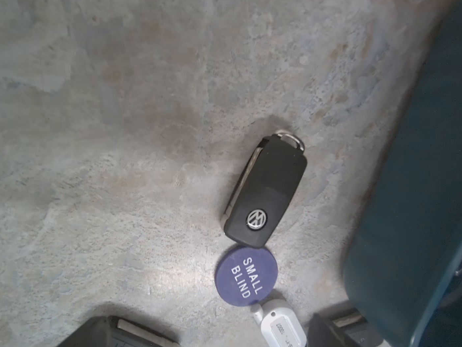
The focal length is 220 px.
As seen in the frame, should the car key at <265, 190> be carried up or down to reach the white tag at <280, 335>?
down
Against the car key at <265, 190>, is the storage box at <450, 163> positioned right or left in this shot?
right
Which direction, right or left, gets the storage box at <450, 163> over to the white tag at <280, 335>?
left
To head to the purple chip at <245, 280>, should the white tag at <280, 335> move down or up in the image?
up
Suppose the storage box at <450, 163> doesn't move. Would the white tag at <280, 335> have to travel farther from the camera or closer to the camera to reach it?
closer
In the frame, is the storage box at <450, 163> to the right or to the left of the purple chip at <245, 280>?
right
